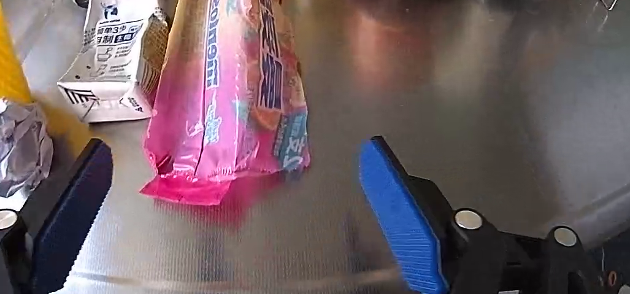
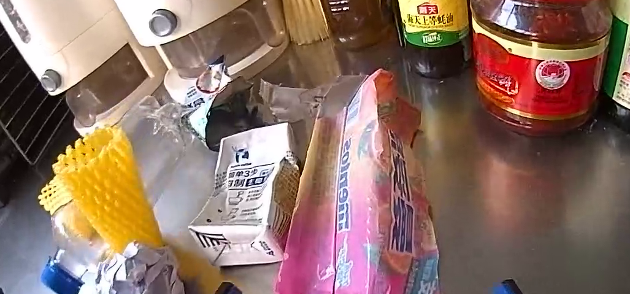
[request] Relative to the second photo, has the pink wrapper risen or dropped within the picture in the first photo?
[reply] Risen
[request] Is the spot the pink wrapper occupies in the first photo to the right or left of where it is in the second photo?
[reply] Left
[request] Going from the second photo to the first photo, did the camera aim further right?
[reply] Yes
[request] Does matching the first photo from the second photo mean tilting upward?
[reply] No
